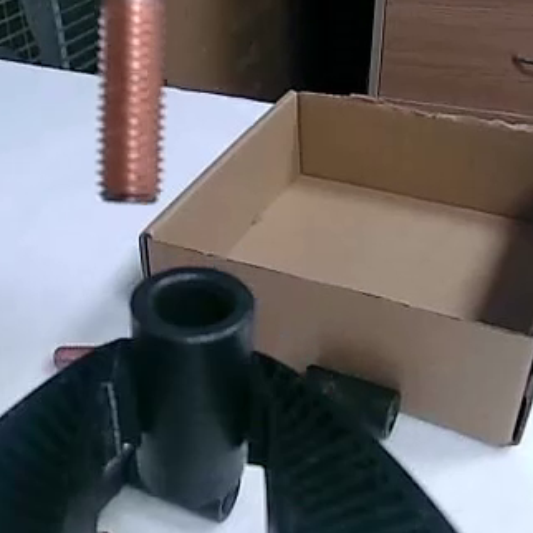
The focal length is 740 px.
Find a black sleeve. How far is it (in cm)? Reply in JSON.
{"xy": [194, 381], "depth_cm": 12.1}
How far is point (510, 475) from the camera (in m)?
0.25
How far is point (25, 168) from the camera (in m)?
0.45
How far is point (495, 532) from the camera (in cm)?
23.6
